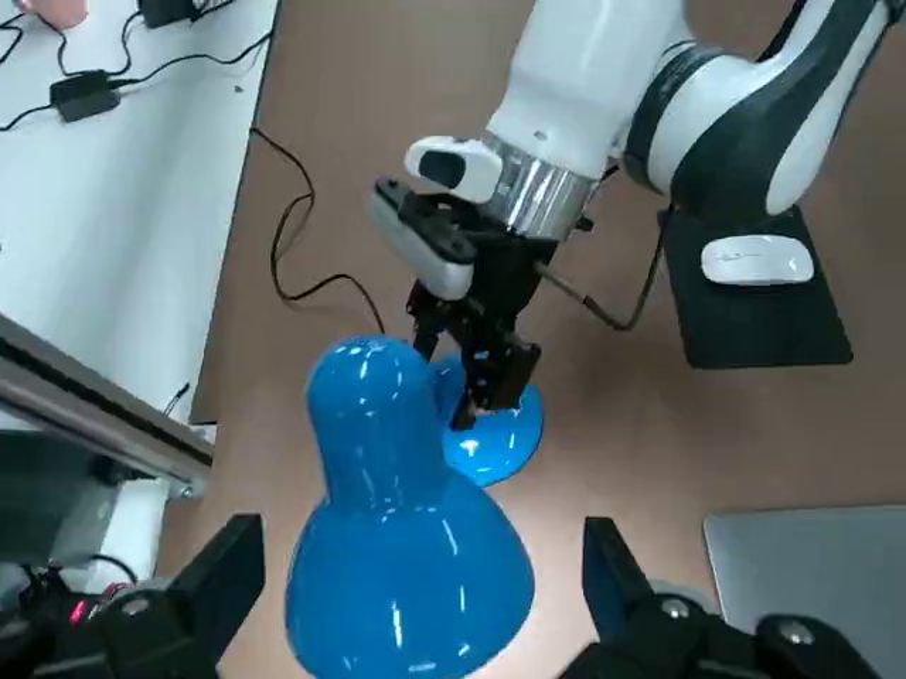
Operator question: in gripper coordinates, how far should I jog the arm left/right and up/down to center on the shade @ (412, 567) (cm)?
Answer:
0.9 cm to the left, 4.2 cm down
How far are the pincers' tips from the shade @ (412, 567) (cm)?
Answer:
6.8 cm
